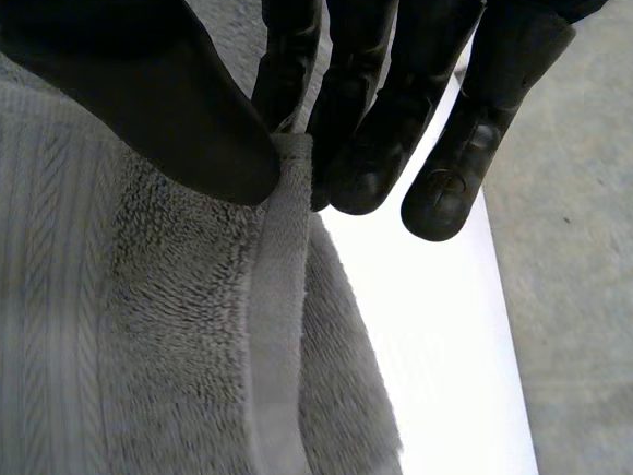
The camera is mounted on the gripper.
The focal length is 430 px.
Compute the depth of the point at <472, 437> in camera coordinates. Give it in centimetres.
Answer: It's 39.6 centimetres away.
Can you tell if the point at <487, 390> is more than 20 centimetres away from the camera? Return a boolean.
Answer: true
Is the camera closer to the point at <523, 165> than to the point at <614, 391>? Return a boolean.
Answer: false
Is the point at <513, 185> at less than 90 centimetres from the camera? Return a boolean.
Answer: true
Could you estimate how far the point at <609, 24> is from the camera (centimetres)?
Answer: It's about 67.4 centimetres away.
distance from the point at <609, 24> to the point at <487, 390> (centimetres)?
Answer: I'd say 59.8 centimetres.
What's the depth to the point at <431, 460> (centimetres)?
Answer: Somewhere near 33.3 centimetres.
